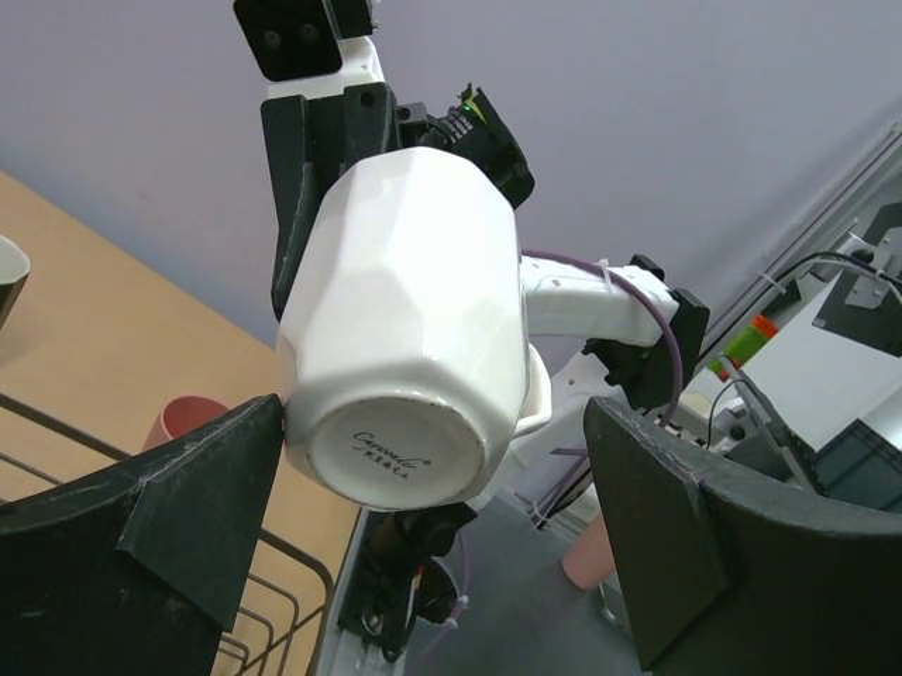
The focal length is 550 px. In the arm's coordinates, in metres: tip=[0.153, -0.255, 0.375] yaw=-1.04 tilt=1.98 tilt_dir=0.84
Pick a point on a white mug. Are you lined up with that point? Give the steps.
White mug: at (412, 372)
Going straight down, the gripper lands at: (433, 406)
Gap right in the picture ≈ -0.013 m
Gap up in the picture ≈ -0.014 m (measured parallel to the ground, though from here the point appears above the landing spot)
Picture right, in the arm's axes = (cos(yaw), sin(yaw)) = (cos(-1.04), sin(-1.04)) = (0.506, -0.862)
Picture up, in the arm's axes = (-sin(yaw), cos(yaw)) = (0.862, 0.506)
Move = gap right × picture right + gap up × picture up = -0.013 × (0.506, -0.862) + (-0.014) × (0.862, 0.506) = (-0.019, 0.004) m
Target = tip + move = (0.153, -0.255) + (-0.019, 0.004) = (0.134, -0.251) m
Distance to move = √((-0.019)² + 0.004²) = 0.019 m
Lined up (within 0.02 m)? 0.019 < 0.02, so yes
